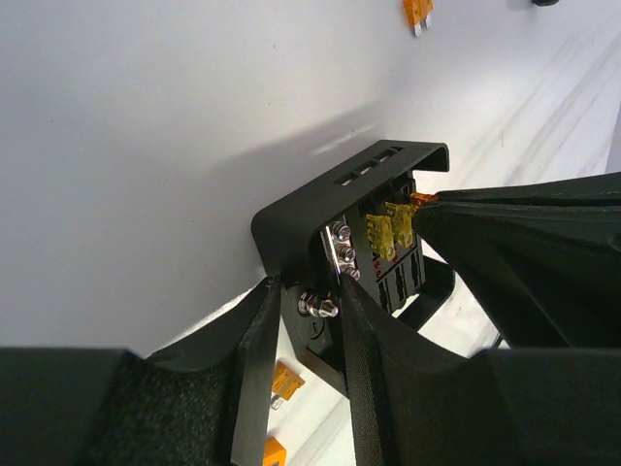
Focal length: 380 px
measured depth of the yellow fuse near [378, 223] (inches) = 6
